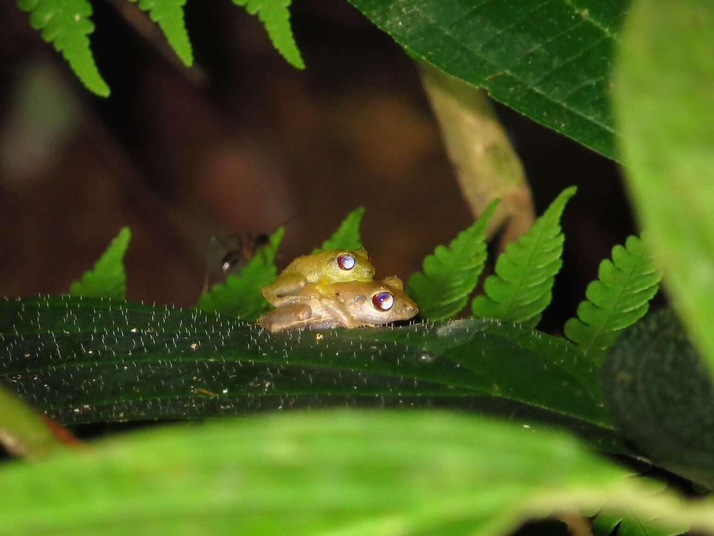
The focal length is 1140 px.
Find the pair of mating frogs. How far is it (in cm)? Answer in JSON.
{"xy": [334, 294], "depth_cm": 21.2}
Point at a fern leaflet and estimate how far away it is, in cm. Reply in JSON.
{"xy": [526, 270], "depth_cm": 20.3}
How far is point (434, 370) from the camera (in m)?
0.159
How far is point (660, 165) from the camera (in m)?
0.108
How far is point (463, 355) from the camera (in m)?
0.161
